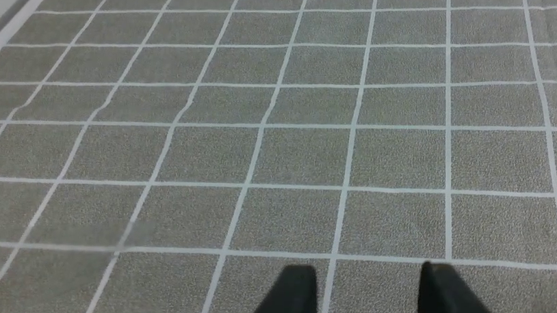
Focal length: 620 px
Question: the camera and the point at (26, 237) more than 20 inches apart?
Answer: No

Question: Tell me the distance between the point at (26, 237) and the point at (311, 310). Report lengths in inches. No need to be exact.
Answer: 9 inches

Question: Please tell me the depth of the point at (263, 238) as seen from the camera. Report lengths in inches. No need to be exact.
Answer: 11 inches

Question: Need depth of the point at (389, 167) from the camera. Report lengths in inches. No need to be exact.
Answer: 12 inches

Question: The point at (389, 167) is how far from the point at (263, 238), in inches? No need to be exact.
Answer: 3 inches

Question: Range to the point at (311, 310), in inches? No need to be exact.
Answer: 4 inches

